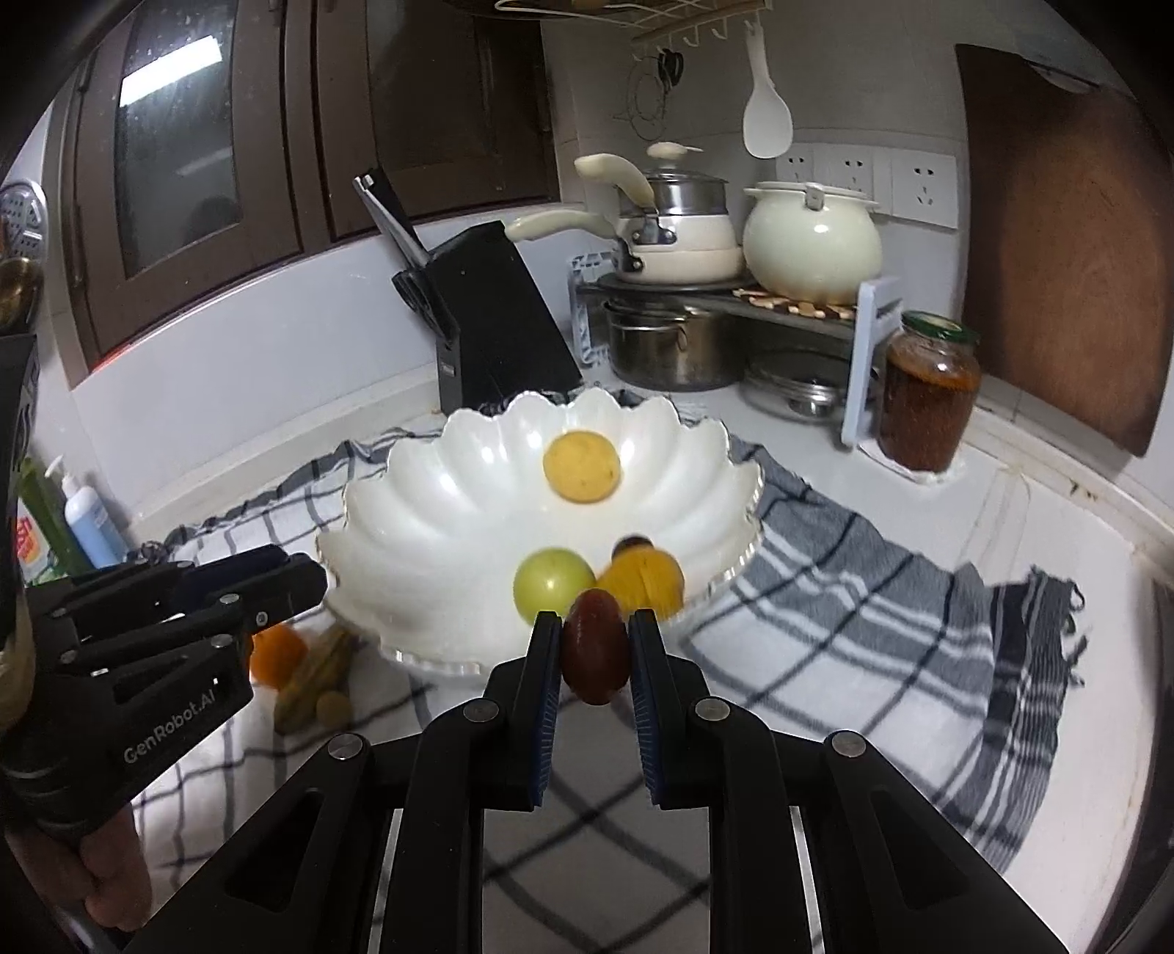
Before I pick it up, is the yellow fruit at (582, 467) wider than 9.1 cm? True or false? False.
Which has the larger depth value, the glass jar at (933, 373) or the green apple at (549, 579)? The glass jar.
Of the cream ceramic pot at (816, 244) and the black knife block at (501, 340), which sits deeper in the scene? The black knife block.
